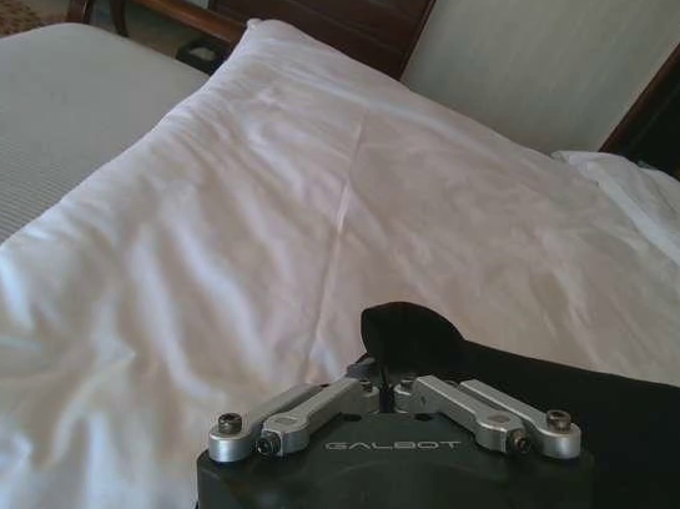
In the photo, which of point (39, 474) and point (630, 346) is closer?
point (39, 474)

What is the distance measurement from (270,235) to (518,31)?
3109 mm

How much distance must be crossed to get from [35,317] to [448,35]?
324.9cm

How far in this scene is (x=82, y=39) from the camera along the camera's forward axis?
4.116 feet

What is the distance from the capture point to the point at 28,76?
39.77 inches

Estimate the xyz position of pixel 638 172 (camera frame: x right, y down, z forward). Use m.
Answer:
(0.932, -0.256, 1.510)

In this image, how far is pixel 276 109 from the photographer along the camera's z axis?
0.918 meters

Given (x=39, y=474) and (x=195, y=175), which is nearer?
(x=39, y=474)

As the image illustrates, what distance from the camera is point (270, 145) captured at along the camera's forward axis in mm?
793

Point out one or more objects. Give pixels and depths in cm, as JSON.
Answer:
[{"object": "white bed", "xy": [262, 202], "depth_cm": 64.1}]

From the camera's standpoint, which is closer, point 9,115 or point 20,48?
point 9,115

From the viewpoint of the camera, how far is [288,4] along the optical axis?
2.680 m

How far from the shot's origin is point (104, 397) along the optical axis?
0.346 metres

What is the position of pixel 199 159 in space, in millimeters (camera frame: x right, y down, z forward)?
(-191, -130, 672)

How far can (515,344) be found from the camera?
605 millimetres

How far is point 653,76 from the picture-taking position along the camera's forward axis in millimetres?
3141

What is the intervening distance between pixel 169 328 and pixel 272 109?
0.589 m

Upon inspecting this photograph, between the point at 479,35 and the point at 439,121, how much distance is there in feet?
7.345
